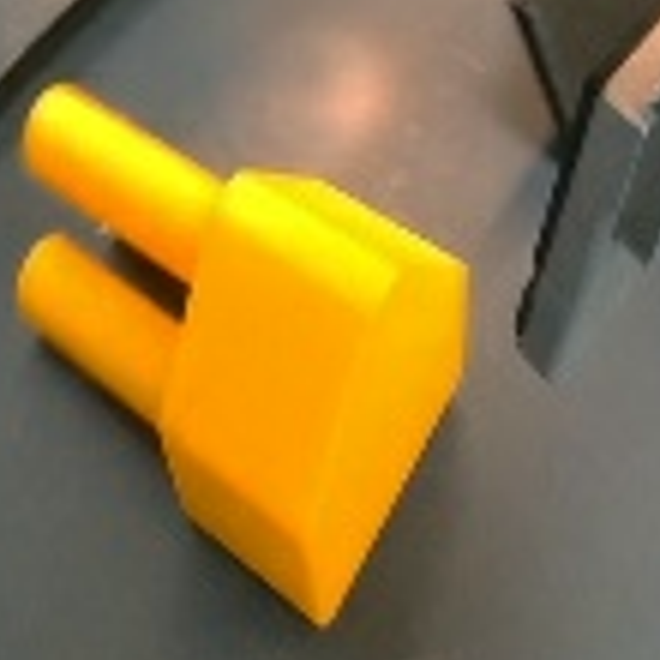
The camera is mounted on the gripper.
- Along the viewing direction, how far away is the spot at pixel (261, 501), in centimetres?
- 19.2 cm.
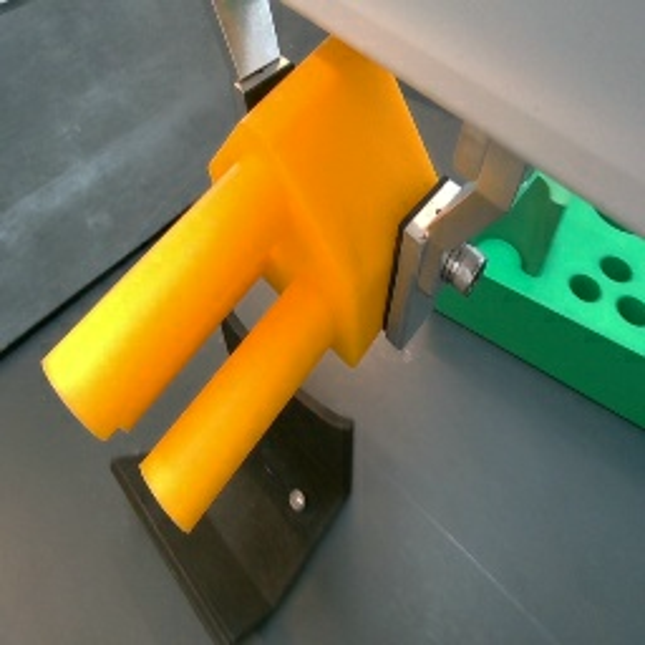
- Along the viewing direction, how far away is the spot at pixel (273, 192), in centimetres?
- 11.4 cm.
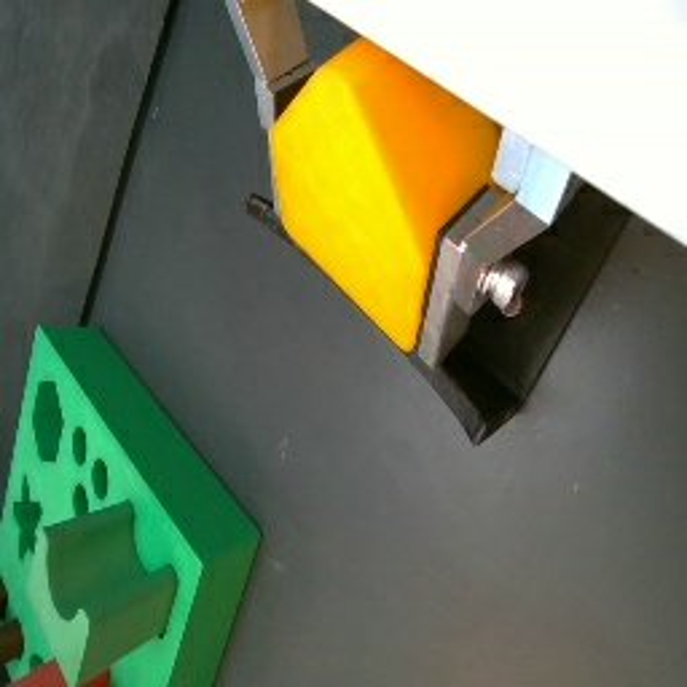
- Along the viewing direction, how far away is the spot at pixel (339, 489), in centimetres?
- 24.4 cm.
